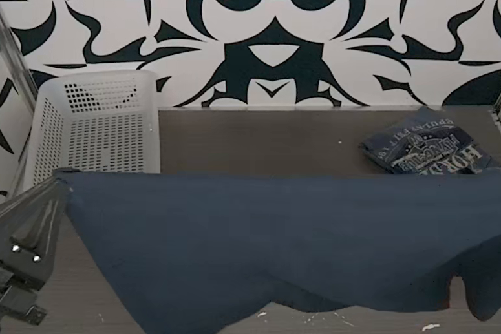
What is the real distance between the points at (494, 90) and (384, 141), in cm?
36.4
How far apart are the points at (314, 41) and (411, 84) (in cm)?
28.0
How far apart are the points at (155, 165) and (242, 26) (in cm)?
37.3
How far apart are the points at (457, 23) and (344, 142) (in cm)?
36.3
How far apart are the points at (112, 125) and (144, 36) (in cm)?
23.1
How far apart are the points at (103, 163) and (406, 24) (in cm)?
75.7
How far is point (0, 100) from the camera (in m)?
1.100
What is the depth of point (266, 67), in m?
1.192
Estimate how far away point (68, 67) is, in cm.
118.4
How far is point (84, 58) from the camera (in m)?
1.163
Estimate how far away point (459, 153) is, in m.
1.105
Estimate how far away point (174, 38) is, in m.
1.121
